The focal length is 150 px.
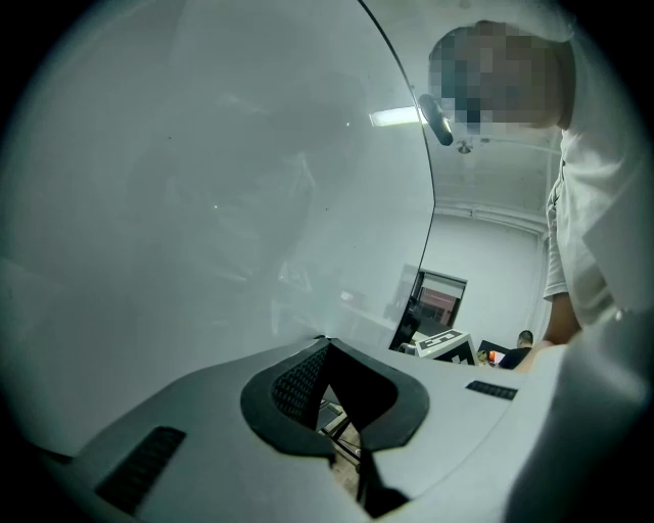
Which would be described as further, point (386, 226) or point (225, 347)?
point (386, 226)

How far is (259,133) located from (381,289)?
0.357 metres

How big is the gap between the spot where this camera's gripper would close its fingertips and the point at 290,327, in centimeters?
7.1

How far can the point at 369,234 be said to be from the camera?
24.0cm

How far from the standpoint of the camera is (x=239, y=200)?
0.310 feet

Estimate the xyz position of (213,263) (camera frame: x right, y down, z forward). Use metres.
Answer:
(-0.077, 0.001, 0.091)

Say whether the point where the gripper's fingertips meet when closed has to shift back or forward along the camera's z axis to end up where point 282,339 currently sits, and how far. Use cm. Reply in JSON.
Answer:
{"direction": "forward", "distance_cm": 4.4}

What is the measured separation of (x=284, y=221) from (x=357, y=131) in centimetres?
15.6

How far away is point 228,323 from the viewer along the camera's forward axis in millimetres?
106

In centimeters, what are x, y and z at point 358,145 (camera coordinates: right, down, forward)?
(4.0, -14.9, 16.9)

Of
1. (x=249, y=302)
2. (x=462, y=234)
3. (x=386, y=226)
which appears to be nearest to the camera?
(x=249, y=302)

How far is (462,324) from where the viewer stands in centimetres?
178.3

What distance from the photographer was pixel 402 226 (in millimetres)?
361

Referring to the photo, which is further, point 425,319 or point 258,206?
point 425,319

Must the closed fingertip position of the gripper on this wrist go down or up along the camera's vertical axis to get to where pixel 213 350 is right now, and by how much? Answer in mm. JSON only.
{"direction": "down", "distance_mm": 20}

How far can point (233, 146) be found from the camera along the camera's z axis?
8.0cm

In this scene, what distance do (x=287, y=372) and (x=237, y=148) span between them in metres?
0.139

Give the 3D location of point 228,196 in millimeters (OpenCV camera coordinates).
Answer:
(-66, -43, 88)

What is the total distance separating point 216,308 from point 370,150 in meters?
0.261

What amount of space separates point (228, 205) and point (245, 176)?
0.024m

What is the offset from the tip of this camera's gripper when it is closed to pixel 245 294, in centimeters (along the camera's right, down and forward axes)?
(-7.3, -2.7, 0.4)

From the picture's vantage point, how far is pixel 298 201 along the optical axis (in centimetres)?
13.1

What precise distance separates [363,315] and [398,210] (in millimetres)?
239

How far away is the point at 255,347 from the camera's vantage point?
130 millimetres

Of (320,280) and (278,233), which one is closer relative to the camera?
(278,233)

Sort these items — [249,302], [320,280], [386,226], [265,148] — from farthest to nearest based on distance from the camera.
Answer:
[386,226] > [320,280] > [249,302] > [265,148]

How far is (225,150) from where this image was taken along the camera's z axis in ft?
0.253
